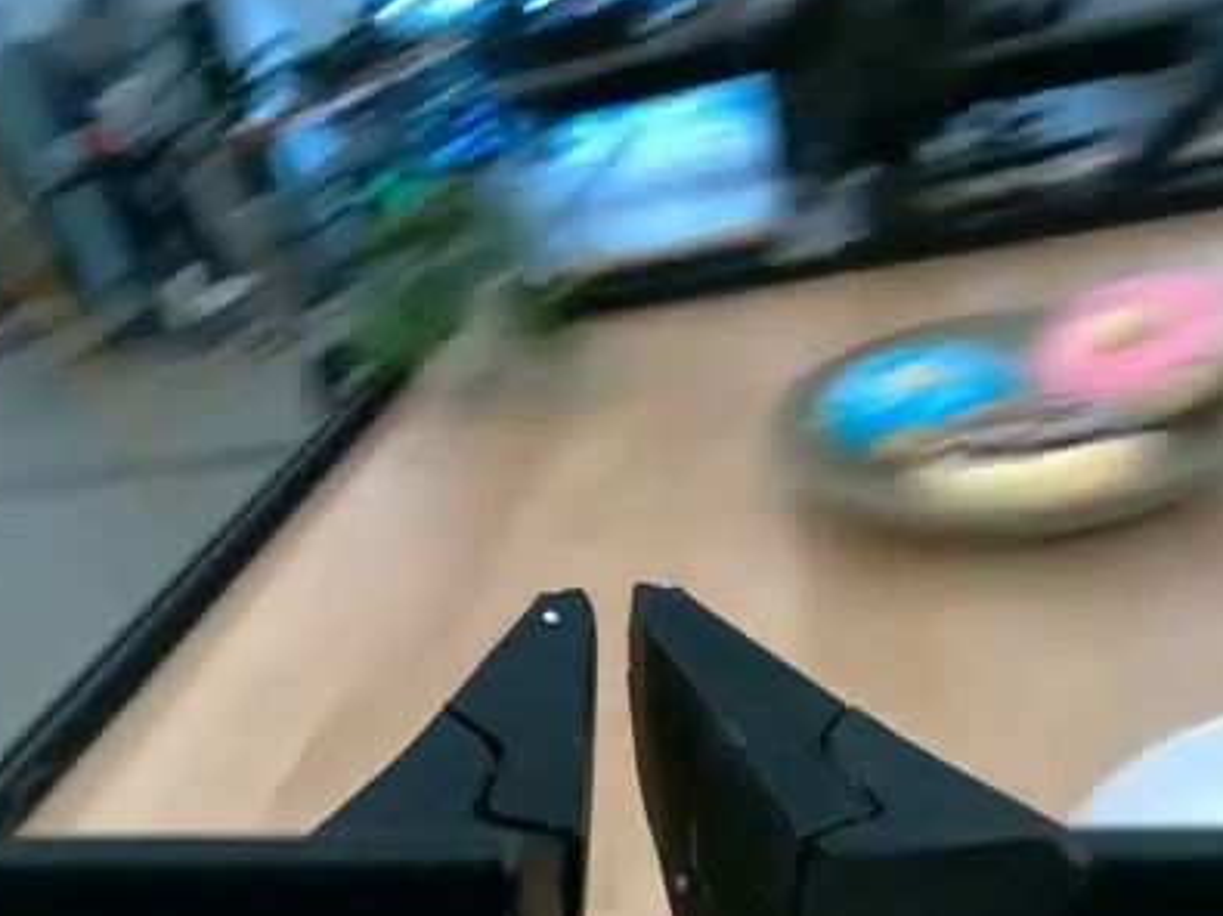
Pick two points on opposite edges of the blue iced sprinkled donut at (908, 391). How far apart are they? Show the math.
True size ~ 8.6 cm
Edges: (828, 434), (996, 348)
Apparent size = sqrt((996 - 828)**2 + (434 - 348)**2) = 189 px
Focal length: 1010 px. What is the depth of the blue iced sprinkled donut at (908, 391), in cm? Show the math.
Distance = focal length * true size / apparent size = 1010 * 8.6 / 189 = 46.0 cm
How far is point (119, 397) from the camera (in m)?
4.014
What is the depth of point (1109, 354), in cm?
42.1
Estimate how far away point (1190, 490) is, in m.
0.380
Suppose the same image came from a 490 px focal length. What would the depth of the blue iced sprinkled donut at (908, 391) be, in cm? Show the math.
Distance = focal length * true size / apparent size = 490 * 8.6 / 189 = 22.3 cm
